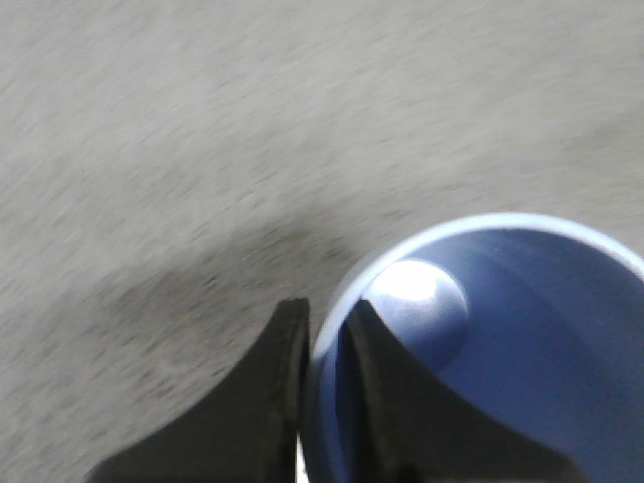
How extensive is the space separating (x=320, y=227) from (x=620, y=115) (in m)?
0.224

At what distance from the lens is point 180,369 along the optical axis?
23.6 centimetres

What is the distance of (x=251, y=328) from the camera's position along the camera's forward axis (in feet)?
0.813

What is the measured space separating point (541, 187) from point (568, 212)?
0.073ft

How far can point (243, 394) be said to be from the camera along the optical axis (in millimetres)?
78

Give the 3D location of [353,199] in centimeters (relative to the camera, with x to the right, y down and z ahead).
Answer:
(1.7, -1.1, 27.8)

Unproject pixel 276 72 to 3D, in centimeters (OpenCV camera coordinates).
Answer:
(-2.7, -8.5, 28.7)

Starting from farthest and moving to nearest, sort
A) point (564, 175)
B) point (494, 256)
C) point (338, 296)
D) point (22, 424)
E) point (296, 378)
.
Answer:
point (564, 175) > point (22, 424) > point (494, 256) > point (338, 296) > point (296, 378)

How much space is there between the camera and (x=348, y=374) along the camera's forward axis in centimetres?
10.5

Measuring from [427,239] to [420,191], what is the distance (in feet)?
0.579

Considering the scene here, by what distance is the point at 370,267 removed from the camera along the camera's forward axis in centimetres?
11.5

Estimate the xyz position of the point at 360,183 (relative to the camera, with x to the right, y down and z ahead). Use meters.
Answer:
(0.022, -0.020, 0.281)

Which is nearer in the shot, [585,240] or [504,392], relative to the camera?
[585,240]

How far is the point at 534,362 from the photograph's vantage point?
155 mm

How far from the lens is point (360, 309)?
0.374 feet

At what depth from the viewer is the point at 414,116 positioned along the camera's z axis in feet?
0.984

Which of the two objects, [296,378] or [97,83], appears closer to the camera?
[296,378]

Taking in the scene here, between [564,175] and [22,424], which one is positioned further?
[564,175]

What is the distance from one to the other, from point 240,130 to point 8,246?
0.413 ft

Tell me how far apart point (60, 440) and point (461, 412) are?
0.210 metres

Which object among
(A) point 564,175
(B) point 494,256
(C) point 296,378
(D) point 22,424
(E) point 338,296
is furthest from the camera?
(A) point 564,175

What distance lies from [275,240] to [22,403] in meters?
0.134

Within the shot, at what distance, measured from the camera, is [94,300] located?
235 mm
